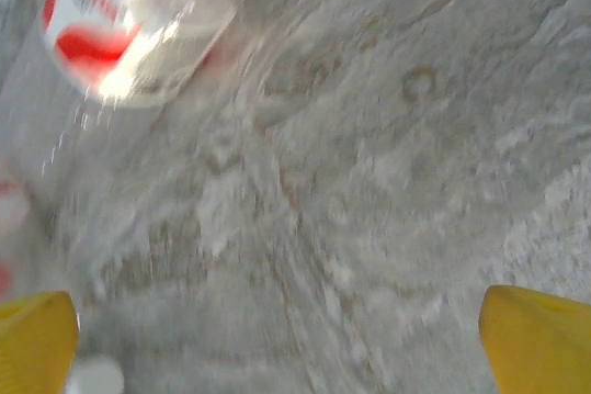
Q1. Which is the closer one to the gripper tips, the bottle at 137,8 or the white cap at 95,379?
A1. The bottle.

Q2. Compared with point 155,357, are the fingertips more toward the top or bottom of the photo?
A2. Top.

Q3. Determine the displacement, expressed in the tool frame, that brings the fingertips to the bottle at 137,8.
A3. Left by 4.8 cm, up by 5.3 cm, forward by 8.5 cm.

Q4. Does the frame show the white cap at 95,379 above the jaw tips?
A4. No.

